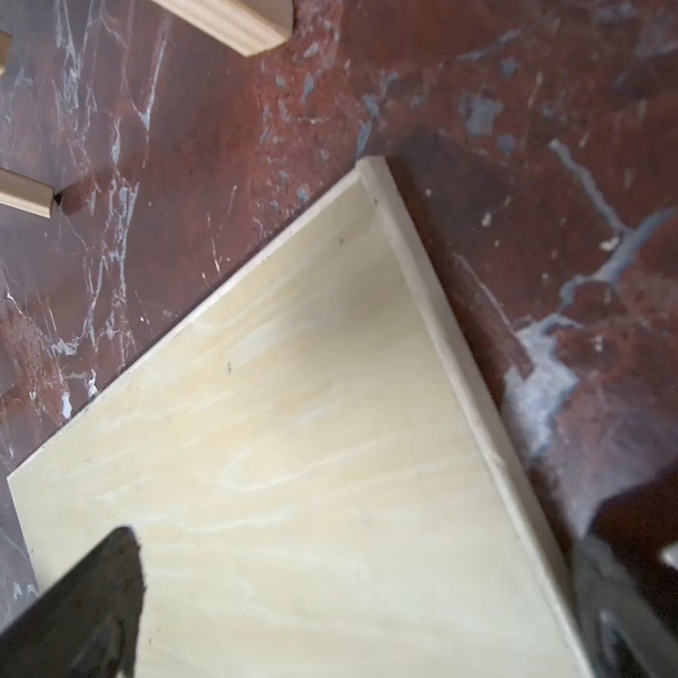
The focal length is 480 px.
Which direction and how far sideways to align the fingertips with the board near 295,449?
Roughly 0.7 inches left.
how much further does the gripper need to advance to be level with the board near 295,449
Roughly 1.6 inches.
